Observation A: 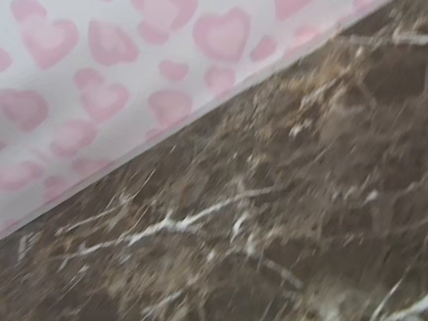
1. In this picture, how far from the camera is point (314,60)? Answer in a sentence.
It's roughly 43.3 cm from the lens.
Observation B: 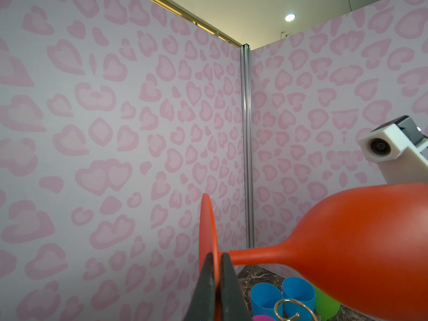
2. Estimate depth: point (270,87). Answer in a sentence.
I'd estimate 77.6 cm.
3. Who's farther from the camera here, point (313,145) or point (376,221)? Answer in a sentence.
It would be point (313,145).
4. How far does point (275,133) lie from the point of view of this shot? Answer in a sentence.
Point (275,133) sits about 79.0 cm away.
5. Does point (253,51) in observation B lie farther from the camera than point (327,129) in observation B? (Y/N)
Y
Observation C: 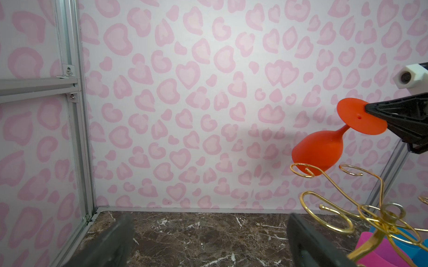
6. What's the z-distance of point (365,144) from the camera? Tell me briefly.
66.6 cm or so.
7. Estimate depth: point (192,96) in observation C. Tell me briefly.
49.4 cm.
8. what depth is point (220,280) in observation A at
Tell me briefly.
36.0 cm.
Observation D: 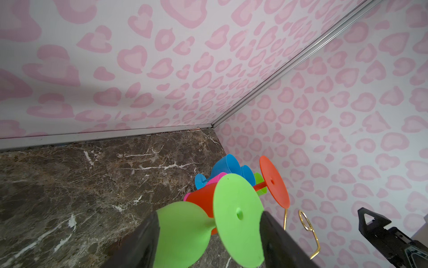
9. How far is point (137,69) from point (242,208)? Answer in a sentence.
I'd say 32.1 cm.
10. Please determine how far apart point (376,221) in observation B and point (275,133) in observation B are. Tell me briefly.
About 73.2 cm, straight-line.
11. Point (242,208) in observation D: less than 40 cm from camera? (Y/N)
Y
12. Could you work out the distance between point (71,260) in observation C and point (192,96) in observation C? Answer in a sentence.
They're about 46.1 cm apart.
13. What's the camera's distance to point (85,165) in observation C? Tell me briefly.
46.9 cm, roughly.
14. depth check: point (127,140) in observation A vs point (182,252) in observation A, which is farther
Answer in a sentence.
Point (127,140) in observation A is farther.
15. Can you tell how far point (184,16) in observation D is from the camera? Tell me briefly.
Approximately 27.5 cm.
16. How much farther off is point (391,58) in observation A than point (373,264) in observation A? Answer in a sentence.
Point (391,58) in observation A is 8.2 cm farther back.
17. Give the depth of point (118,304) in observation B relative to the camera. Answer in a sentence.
It's about 45.4 cm away.
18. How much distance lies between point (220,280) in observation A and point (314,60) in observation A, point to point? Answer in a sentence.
That's roughly 24.9 cm.
